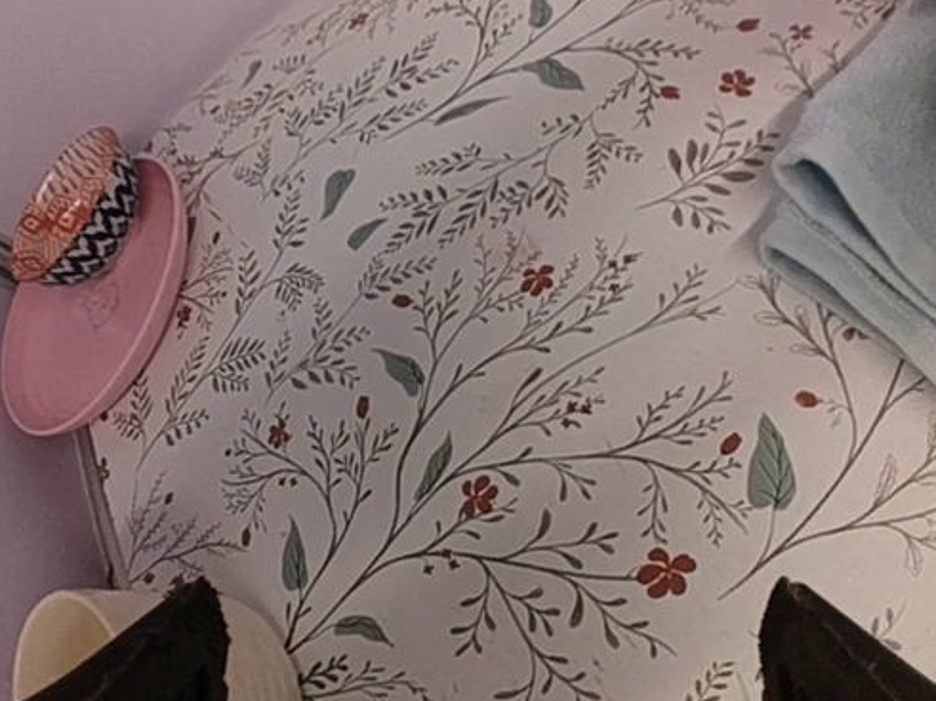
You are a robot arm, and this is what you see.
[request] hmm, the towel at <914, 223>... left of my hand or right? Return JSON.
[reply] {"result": "right"}
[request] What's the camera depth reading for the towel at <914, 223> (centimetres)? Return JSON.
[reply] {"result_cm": 19.6}
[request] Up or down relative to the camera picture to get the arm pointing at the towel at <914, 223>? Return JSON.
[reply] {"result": "up"}
